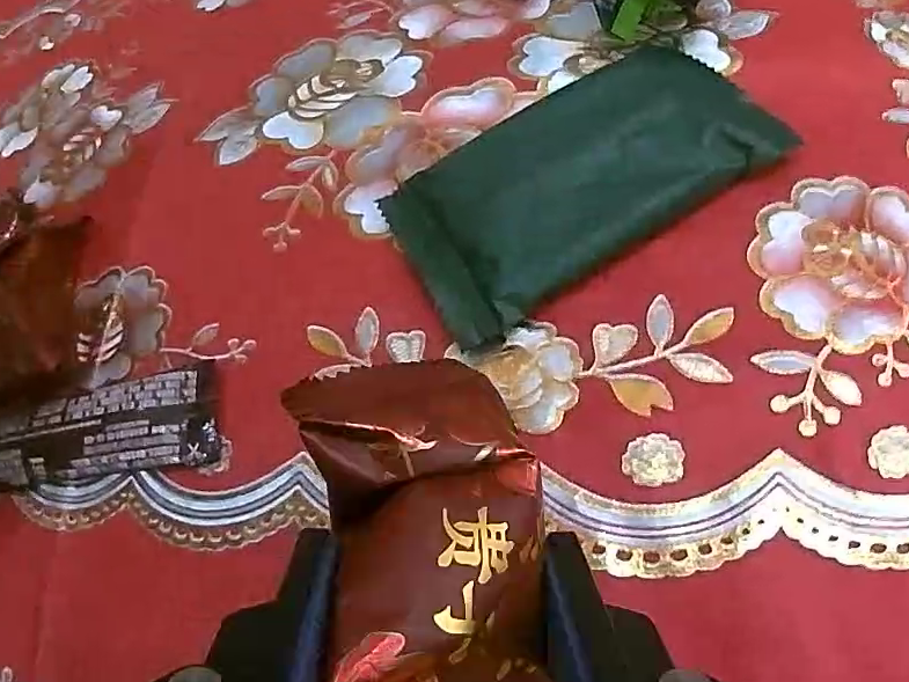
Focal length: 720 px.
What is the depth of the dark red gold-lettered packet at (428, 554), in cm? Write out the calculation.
Real span ≈ 3.2 cm
Opposite edges: (339, 564), (538, 543)
Apparent span = √((538 − 339)² + (564 − 543)²) = 200 px
Distance from the camera = focal length × real span ÷ apparent span = 720 × 3.2 ÷ 200 = 11.5 cm
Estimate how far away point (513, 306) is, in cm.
15.4
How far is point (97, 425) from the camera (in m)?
0.172
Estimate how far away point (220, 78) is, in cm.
22.9
